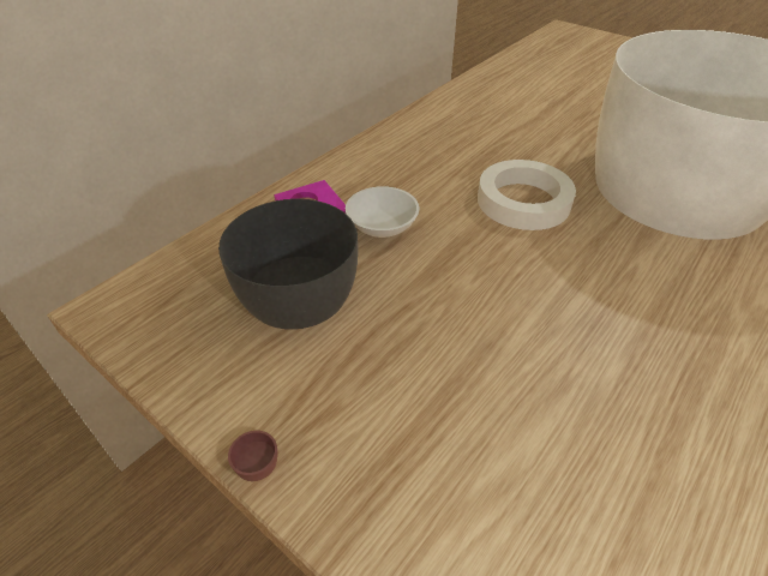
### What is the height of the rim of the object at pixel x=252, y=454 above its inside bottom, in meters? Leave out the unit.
0.01

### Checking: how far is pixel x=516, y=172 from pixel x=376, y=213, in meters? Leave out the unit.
0.18

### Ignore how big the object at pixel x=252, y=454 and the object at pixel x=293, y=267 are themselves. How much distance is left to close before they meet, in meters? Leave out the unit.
0.10

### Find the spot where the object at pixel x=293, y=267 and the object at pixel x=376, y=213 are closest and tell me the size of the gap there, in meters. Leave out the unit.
0.03

